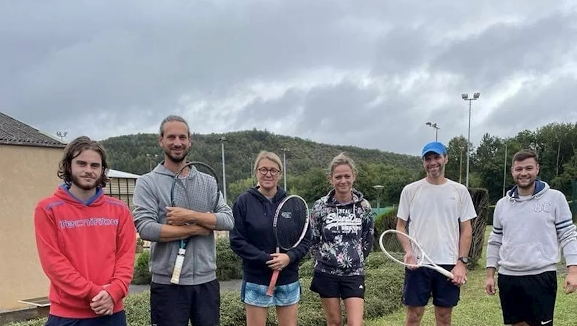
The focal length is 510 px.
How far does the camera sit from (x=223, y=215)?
402 cm

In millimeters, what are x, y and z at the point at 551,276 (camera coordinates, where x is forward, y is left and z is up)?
(4496, -2329, -1008)

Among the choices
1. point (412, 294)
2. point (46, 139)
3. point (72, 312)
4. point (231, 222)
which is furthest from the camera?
point (46, 139)

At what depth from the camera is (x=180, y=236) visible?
378 centimetres

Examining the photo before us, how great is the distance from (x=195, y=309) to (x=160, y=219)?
0.74 m

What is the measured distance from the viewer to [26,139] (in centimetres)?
1206

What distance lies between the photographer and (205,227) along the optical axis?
3.89 metres

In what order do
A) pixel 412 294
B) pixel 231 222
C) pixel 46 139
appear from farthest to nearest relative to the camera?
pixel 46 139
pixel 412 294
pixel 231 222

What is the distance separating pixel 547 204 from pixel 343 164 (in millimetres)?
1851

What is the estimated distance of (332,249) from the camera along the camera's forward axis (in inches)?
188

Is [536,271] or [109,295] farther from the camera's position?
[536,271]

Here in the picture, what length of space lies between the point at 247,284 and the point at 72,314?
1.56 metres

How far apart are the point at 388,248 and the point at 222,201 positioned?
1196cm

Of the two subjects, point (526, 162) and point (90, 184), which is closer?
point (90, 184)

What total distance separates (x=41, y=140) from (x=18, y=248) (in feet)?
8.67

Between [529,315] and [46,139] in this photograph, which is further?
[46,139]

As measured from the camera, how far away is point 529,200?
459 cm

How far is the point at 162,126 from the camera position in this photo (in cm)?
394

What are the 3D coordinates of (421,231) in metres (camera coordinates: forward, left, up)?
(4.84, -1.27, -0.66)

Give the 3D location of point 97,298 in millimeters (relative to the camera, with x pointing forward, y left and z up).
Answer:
(3340, 1258, -894)

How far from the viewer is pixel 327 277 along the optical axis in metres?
4.77

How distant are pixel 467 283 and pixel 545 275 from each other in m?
7.09

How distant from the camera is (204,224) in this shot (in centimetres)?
385
